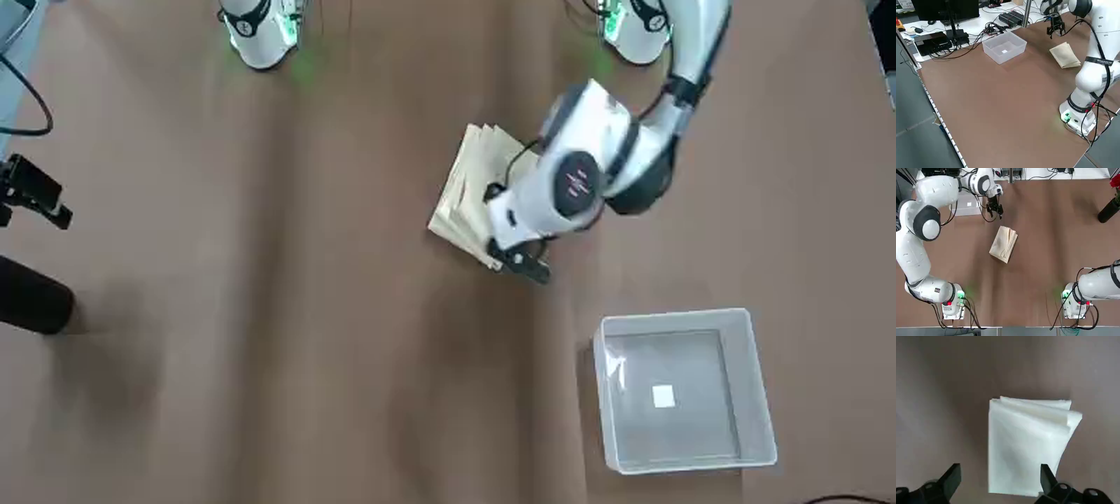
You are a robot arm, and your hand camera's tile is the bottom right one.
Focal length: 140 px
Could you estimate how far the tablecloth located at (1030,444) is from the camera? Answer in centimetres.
Approx. 31.9 cm.
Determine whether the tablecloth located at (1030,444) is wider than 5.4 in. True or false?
True.
